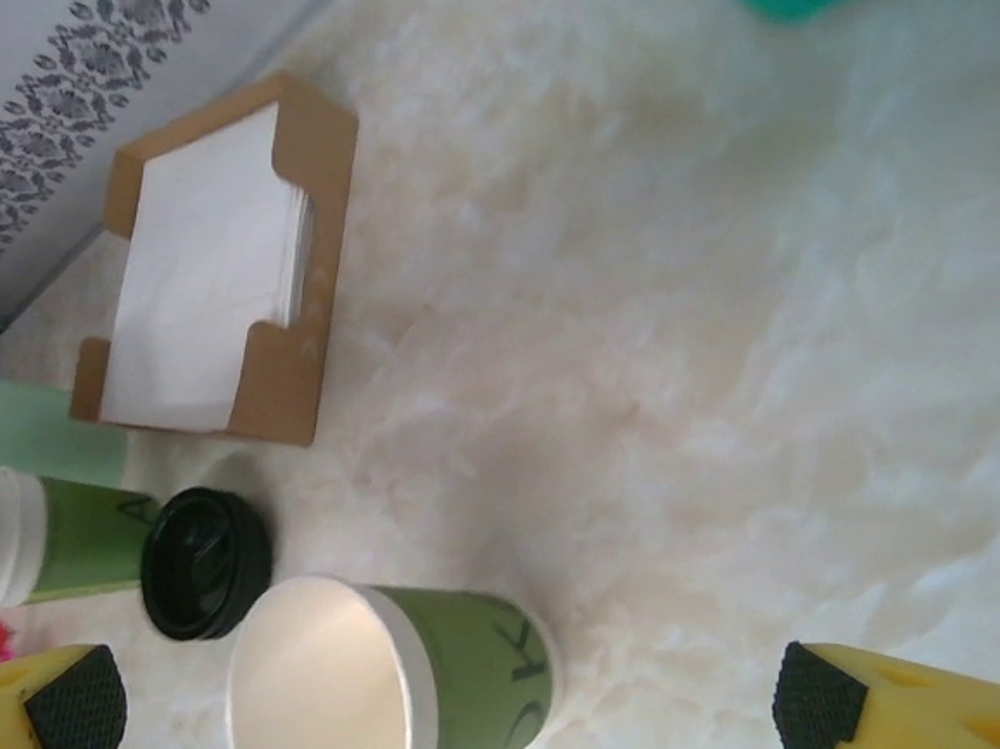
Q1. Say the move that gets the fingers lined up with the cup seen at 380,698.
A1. Left by 2.5 centimetres / down by 13.3 centimetres

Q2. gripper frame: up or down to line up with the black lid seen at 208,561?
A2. Down

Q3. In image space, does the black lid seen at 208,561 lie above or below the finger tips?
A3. Above

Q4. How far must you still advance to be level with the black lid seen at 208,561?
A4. ~26.9 centimetres

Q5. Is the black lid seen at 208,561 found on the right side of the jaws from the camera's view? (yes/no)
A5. No

